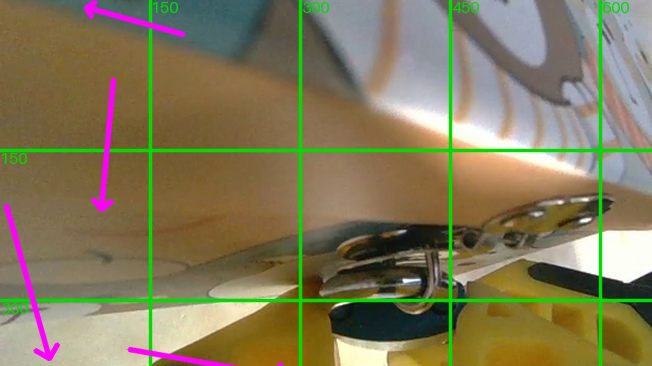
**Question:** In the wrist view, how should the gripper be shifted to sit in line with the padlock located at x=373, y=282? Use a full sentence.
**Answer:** The alignment correction needed for the padlock located at x=373, y=282 in the gripper's frame is 3 millimetres to the left and 19 millimetres up.

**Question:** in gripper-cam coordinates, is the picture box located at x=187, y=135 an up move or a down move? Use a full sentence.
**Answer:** In the gripper's camera frame, the direction toward the picture box located at x=187, y=135 is up.

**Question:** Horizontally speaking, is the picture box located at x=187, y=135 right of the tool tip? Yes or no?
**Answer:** no

